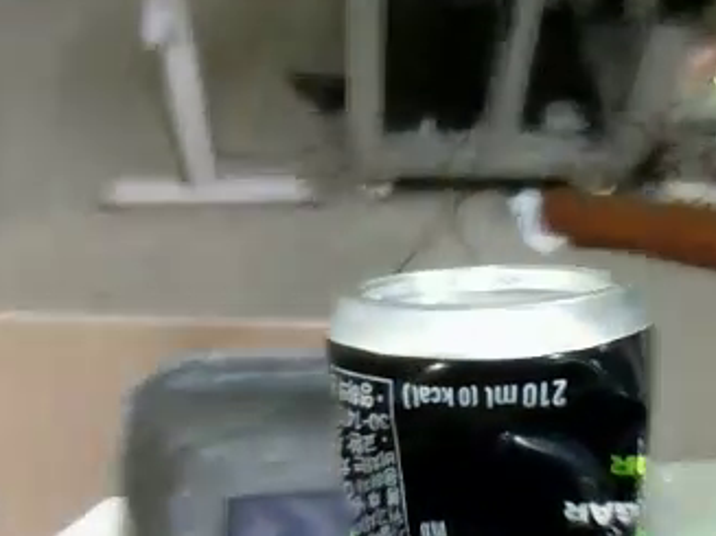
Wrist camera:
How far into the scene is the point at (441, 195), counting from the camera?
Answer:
I'd say 1.68 meters.
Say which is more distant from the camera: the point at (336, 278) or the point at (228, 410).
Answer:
Probably the point at (336, 278).
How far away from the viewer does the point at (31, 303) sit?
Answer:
Depth: 1.52 meters.
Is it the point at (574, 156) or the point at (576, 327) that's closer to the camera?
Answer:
The closer one is the point at (576, 327).
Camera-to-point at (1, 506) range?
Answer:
0.41 meters from the camera.
